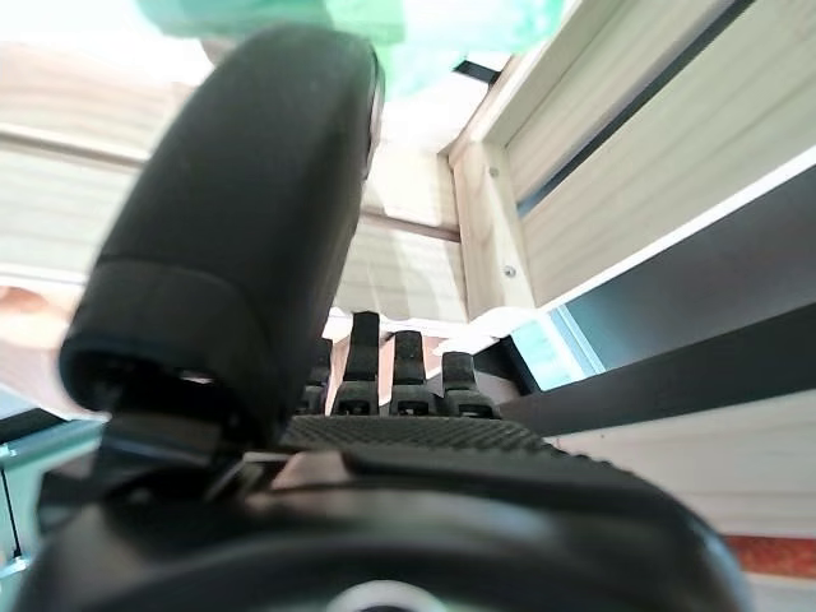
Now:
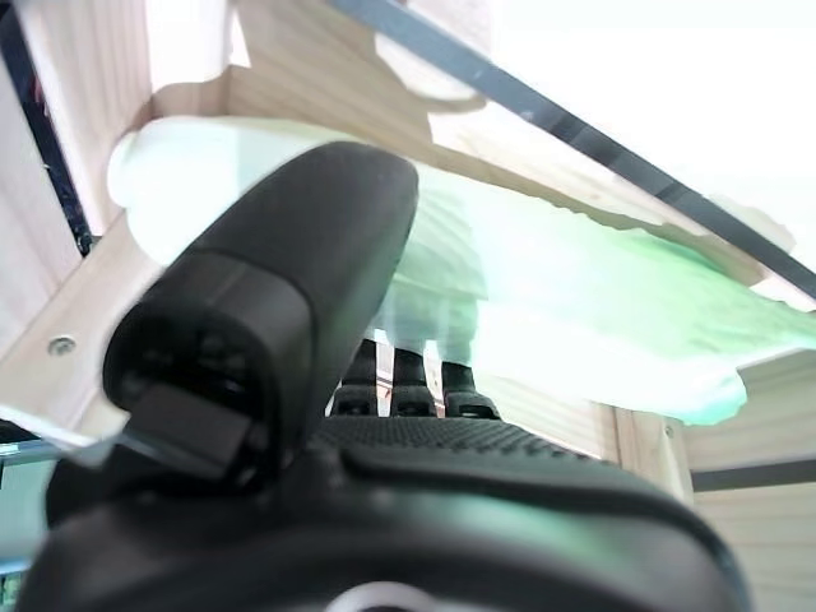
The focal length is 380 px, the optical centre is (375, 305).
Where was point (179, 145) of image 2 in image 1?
out of view
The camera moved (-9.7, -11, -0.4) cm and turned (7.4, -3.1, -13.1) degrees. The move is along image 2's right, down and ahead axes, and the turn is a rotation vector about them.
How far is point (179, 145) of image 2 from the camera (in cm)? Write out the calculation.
Match in image 1: out of view, so can't triangulate
Depth ≈ 12.4 cm
